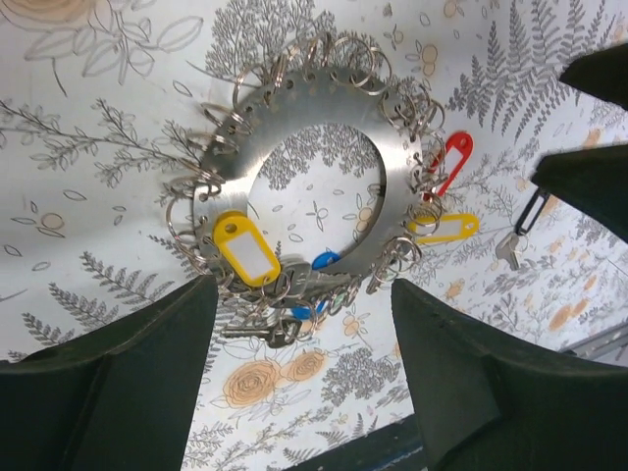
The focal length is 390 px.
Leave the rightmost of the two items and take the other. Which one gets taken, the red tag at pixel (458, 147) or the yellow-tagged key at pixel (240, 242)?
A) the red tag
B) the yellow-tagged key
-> B)
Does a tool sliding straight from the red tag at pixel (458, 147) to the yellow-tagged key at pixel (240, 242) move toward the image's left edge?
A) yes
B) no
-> A)
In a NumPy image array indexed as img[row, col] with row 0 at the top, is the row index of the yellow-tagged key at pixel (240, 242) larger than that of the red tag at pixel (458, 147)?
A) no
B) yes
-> B)
